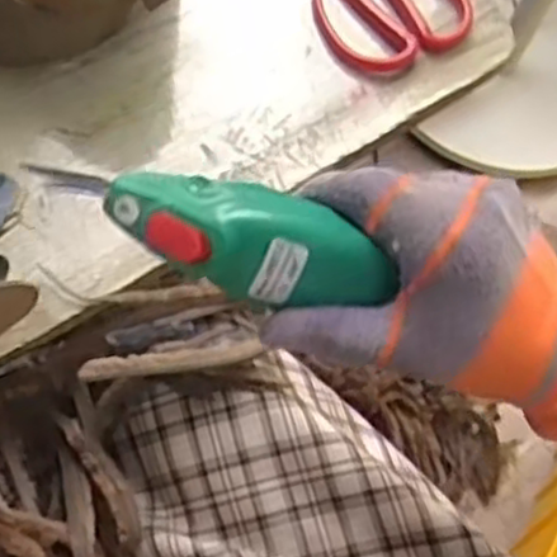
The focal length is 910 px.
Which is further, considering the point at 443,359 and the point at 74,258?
the point at 74,258

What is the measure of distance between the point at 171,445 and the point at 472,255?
0.237 m

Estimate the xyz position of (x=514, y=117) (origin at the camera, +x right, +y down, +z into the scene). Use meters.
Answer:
(0.329, -0.225, 1.271)

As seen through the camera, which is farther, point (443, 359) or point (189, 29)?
point (189, 29)

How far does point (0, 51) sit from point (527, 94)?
923mm

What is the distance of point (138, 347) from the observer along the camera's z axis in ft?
1.646

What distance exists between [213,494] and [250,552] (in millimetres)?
40

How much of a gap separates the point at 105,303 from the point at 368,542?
18.7 cm

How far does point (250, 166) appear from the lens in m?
0.546

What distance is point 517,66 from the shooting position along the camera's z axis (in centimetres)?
130.6

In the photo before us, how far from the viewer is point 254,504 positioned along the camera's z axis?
491 millimetres

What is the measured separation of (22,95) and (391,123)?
23.1 cm

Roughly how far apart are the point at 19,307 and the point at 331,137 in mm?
234

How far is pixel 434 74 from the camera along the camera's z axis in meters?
0.593

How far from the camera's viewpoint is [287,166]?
0.549 m

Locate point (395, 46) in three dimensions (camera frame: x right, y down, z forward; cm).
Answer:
(7.7, -15.3, 59.4)

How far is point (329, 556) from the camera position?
48.5cm

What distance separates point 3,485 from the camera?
0.491m

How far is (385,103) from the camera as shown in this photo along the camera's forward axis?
578 millimetres

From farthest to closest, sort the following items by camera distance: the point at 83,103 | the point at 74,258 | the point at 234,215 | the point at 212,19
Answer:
1. the point at 212,19
2. the point at 83,103
3. the point at 74,258
4. the point at 234,215

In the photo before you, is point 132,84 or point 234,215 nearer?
point 234,215

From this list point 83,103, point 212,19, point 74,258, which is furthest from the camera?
point 212,19

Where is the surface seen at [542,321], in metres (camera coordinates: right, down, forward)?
(0.102, 0.016, 0.359)
